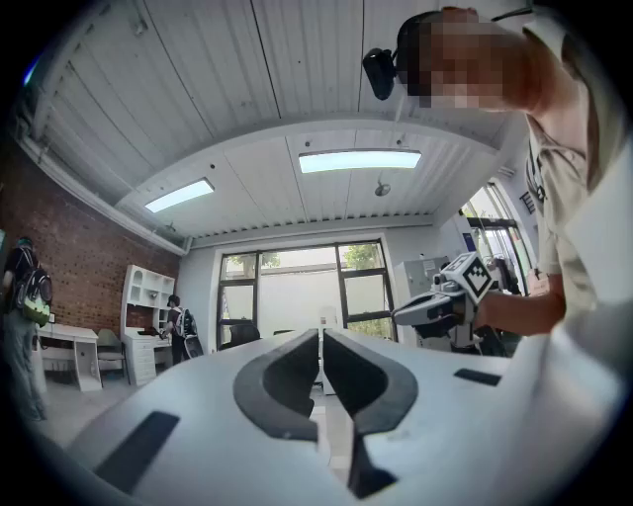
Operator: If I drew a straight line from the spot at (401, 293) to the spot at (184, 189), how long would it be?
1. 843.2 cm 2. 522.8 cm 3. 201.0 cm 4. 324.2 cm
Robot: 4. 324.2 cm
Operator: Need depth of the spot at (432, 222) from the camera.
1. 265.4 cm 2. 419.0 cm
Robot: 1. 265.4 cm
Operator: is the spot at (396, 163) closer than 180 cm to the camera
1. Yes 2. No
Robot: 1. Yes
